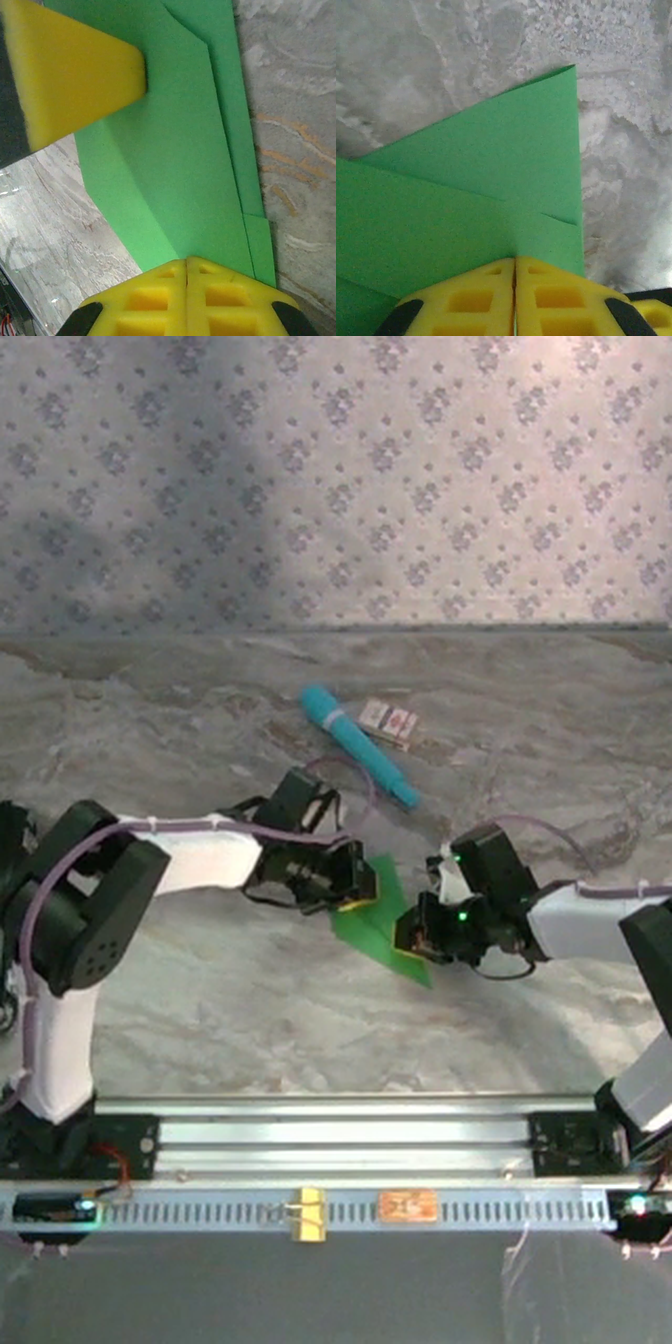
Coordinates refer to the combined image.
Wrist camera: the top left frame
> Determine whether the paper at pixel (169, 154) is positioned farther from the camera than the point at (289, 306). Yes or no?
yes
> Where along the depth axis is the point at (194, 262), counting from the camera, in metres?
Roughly 0.085 m.
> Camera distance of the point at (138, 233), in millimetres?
The camera is 114 mm from the point at (138, 233).
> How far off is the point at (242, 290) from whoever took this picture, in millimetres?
69 mm.
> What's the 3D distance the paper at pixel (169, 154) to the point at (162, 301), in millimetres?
Best guess: 42 mm.
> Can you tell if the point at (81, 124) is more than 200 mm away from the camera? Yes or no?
no
